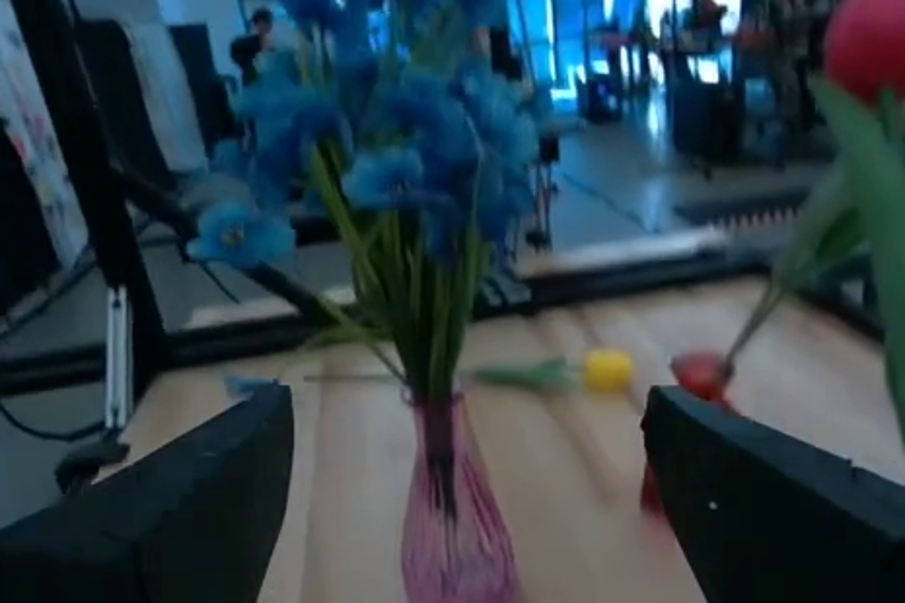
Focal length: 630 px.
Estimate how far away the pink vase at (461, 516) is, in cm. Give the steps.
Actual size ~ 5.4 cm
Edges: (403, 525), (498, 511)
Apparent size = sqrt((498 - 403)**2 + (525 - 511)**2) = 96 px
Depth = focal length * actual size / apparent size = 630 * 5.4 / 96 = 35.4 cm
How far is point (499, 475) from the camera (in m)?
0.478
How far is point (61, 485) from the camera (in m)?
0.545
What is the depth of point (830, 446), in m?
0.456
